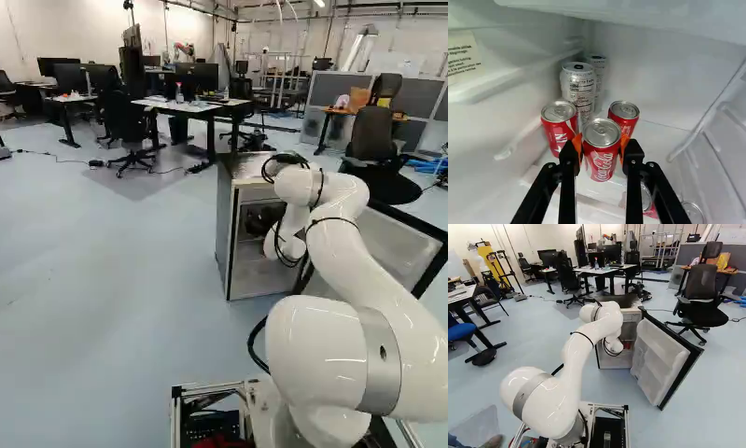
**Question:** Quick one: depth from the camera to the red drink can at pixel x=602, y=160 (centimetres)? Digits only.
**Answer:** 13.8

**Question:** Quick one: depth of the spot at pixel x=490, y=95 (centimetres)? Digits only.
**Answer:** 11.2

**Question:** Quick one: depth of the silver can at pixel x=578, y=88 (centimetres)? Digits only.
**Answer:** 19.3

